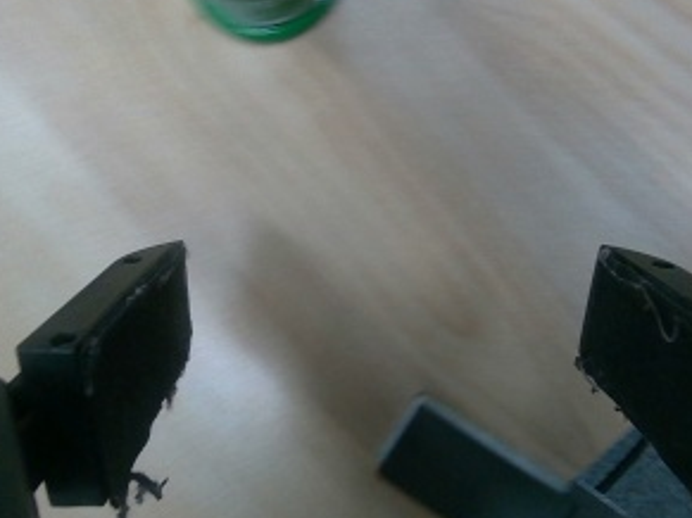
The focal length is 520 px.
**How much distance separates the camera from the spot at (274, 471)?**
12.8 centimetres.

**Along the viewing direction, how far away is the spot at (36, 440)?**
6.4 centimetres.

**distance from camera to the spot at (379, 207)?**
12.9 centimetres.

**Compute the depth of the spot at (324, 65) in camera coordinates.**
12.9 centimetres.

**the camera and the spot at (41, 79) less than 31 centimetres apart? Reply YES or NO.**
YES.

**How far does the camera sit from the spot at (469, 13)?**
12.9 centimetres.

